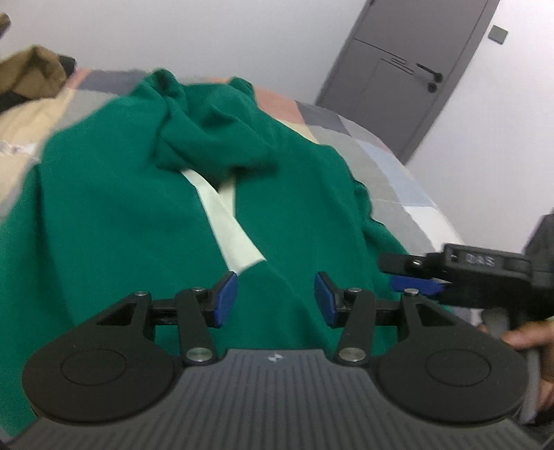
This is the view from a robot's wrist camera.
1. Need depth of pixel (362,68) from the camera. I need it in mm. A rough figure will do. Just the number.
1433
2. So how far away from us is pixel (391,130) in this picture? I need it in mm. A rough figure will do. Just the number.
1297
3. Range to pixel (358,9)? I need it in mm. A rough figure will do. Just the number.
1326
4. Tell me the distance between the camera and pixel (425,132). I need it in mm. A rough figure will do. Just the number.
1130
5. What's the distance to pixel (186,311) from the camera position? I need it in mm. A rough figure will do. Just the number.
84
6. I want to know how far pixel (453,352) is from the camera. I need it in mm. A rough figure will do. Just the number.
54
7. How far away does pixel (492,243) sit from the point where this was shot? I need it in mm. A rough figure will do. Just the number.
853
